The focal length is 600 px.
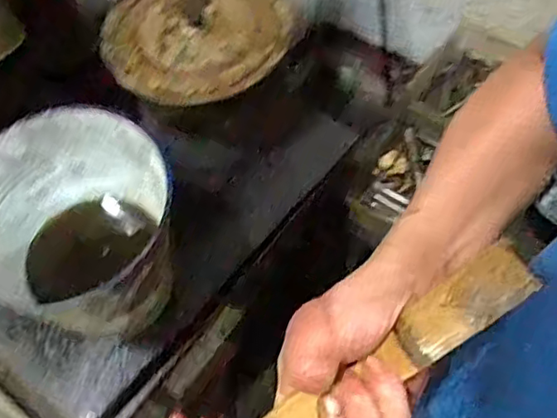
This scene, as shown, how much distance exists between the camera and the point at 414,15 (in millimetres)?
1547

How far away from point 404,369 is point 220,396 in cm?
110.6

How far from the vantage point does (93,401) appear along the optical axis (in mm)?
775

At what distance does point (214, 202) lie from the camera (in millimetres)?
948

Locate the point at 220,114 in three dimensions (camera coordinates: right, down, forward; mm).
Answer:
(-88, -145, 910)

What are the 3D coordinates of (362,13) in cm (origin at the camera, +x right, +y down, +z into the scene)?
(22.2, -51.7, 160.4)

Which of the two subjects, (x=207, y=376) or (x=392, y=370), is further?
(x=207, y=376)

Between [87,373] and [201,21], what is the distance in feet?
1.623

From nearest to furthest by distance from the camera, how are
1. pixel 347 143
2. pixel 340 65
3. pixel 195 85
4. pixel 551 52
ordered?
1. pixel 551 52
2. pixel 195 85
3. pixel 347 143
4. pixel 340 65

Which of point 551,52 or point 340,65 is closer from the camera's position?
point 551,52

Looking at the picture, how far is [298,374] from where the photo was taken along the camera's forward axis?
29.9 cm

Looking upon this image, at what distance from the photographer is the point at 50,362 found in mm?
780

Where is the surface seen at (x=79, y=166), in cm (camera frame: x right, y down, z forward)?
(-25.2, -5.4, 74.8)

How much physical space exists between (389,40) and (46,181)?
1171 millimetres

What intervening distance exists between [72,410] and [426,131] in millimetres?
774

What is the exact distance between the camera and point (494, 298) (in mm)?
287

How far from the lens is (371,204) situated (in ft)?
3.618

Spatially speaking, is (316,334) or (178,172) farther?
(178,172)

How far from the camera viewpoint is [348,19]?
1.630 m

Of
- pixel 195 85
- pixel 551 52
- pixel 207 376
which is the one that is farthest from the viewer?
pixel 207 376

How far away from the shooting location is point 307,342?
302 millimetres

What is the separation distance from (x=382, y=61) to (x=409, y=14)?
203 mm

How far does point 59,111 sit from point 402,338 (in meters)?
0.517
